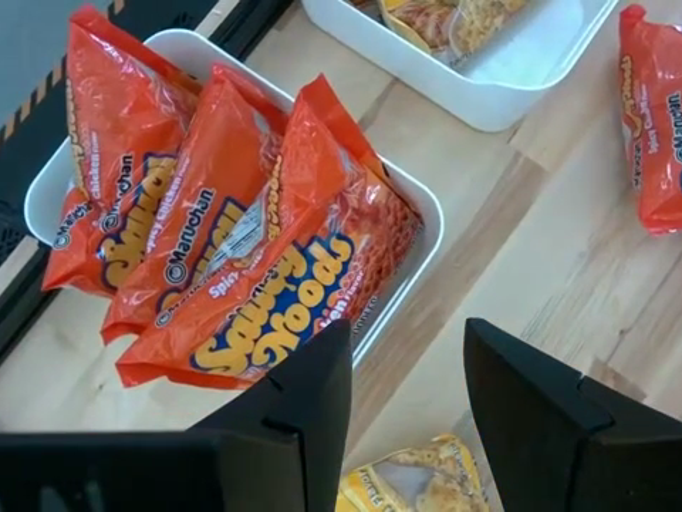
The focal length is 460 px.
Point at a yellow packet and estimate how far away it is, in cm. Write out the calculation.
Location: (424, 478)
Edge pixels: (350, 473), (476, 473)
Span in pixels = 476 - 350 = 126 px
Actual span ≈ 7.6 cm
Depth = focal length * actual span / span in pixels = 460 * 7.6 / 126 = 27.7 cm
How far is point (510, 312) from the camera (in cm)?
30.7
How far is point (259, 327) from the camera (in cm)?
21.4
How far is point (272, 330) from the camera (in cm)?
21.9
